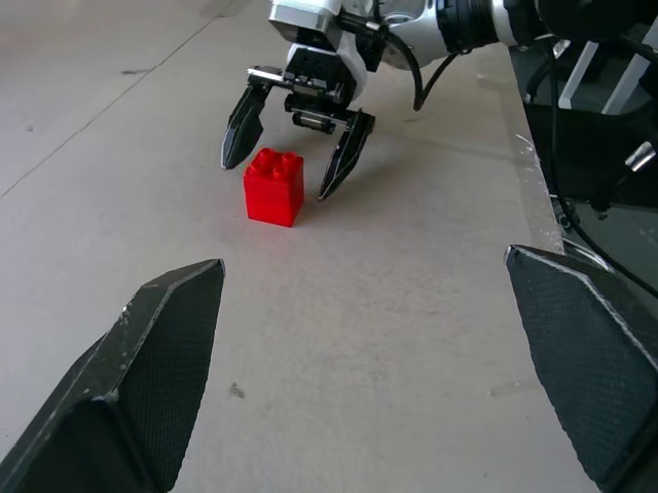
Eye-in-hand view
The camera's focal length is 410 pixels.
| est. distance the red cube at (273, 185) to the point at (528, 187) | 20.3 cm. |
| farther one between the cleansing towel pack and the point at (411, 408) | Not in the image. |
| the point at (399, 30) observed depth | 30.2 cm. |
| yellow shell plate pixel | Can't see any yellow shell plate. |
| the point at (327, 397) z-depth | 20.4 cm. |
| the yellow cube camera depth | Yellow cube not visible. |
